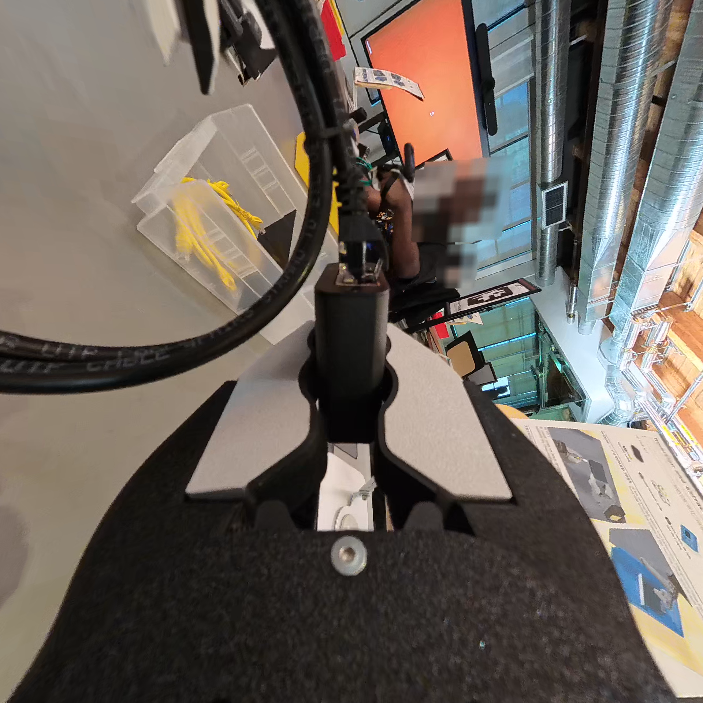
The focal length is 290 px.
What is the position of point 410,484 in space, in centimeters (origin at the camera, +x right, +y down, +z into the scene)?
(1.3, 3.0, 6.7)

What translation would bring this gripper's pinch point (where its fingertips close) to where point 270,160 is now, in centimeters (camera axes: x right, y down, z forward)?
(-11.5, -26.1, 27.6)

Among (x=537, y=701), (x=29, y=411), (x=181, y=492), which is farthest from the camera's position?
(x=29, y=411)

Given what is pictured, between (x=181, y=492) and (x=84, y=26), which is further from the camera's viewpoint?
(x=84, y=26)

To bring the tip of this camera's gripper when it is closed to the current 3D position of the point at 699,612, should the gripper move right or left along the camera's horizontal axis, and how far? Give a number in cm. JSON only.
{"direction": "right", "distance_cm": 37.9}

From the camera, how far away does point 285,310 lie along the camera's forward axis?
0.372 m

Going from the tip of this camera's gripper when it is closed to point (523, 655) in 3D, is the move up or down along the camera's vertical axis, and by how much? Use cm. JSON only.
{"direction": "down", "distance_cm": 5.1}

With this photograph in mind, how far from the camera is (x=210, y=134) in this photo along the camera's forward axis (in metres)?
0.372

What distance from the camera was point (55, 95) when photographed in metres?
0.255

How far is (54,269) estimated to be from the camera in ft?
0.714

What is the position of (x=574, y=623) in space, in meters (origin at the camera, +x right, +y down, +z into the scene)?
(0.032, 0.039, 0.042)

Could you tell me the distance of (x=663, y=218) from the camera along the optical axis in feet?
8.629

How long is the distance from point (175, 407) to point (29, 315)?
0.118 m

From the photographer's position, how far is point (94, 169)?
0.880ft

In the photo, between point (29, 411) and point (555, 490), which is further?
point (29, 411)

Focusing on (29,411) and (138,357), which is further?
(29,411)

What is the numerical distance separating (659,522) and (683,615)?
9.8cm

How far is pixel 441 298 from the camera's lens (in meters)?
1.569

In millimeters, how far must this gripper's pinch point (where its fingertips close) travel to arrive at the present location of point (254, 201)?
415

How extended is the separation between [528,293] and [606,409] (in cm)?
513.9

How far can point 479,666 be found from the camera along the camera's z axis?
0.039 meters

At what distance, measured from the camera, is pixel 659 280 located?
3.180 metres

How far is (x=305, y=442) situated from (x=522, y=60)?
557.4 centimetres

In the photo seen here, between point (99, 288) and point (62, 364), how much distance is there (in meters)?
0.236

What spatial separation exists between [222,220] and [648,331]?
5.570 m

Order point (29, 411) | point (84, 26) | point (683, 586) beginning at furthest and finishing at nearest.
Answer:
point (683, 586), point (84, 26), point (29, 411)

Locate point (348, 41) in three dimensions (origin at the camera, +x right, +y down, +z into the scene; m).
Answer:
(-0.042, -3.765, 3.583)
